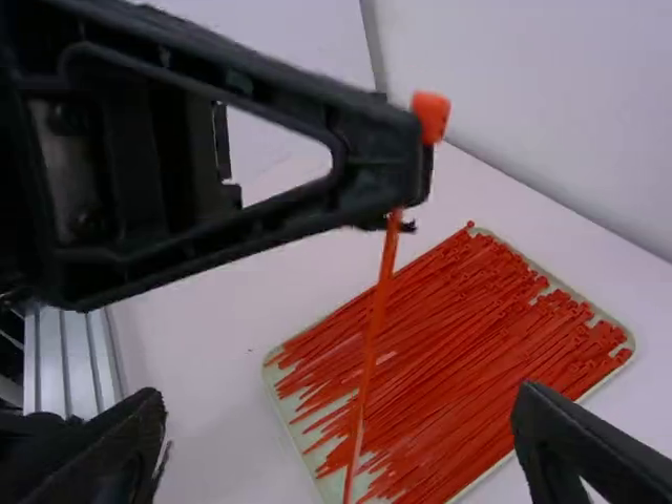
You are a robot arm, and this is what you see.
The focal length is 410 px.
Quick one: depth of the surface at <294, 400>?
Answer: Approx. 49.5 cm
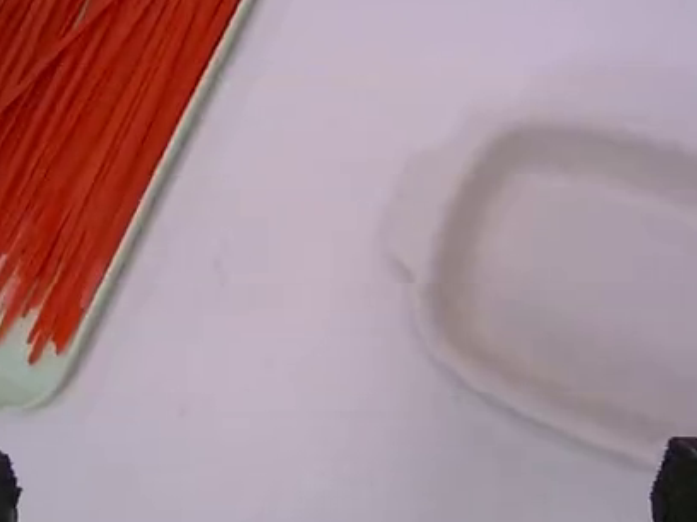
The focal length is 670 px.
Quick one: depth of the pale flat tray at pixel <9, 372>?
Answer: Approx. 37.5 cm
